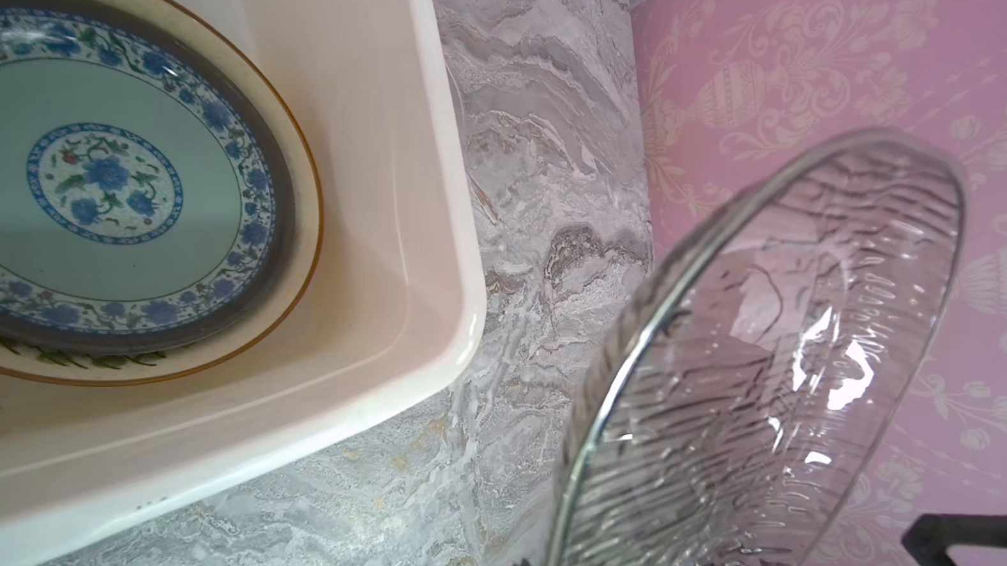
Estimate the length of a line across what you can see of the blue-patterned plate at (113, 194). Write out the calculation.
Real size ≈ 15.3 cm
Edge pixels: (112, 8), (112, 353)
Size in the image = 353 - 8 = 345 px
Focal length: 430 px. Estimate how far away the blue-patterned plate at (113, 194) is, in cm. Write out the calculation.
Depth = focal length · real size / size in the image = 430 · 15.3 / 345 = 19.1 cm
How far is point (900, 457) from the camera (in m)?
0.547
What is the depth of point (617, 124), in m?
0.604
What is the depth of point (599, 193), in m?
0.572
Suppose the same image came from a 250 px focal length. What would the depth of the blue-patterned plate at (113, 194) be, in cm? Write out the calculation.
Depth = focal length · real size / size in the image = 250 · 15.3 / 345 = 11.1 cm
